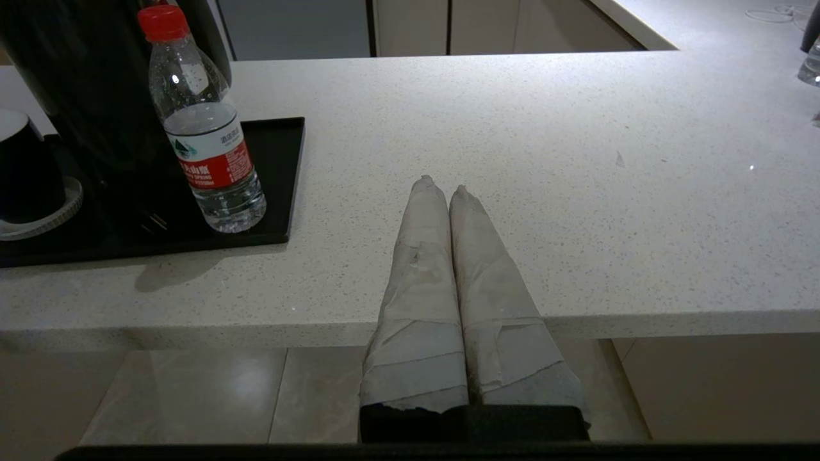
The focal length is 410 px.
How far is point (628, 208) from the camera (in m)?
0.44
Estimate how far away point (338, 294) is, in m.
0.36
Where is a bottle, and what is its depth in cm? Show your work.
Location: (195, 107)
Edges: (165, 129), (234, 106)
Size in pixels = sqrt((234 - 165)^2 + (129 - 106)^2) = 73 px
Real size: about 6.2 cm
Distance = focal length * real size / size in pixels = 410 * 6.2 / 73 = 34.8 cm
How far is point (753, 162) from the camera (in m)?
0.50
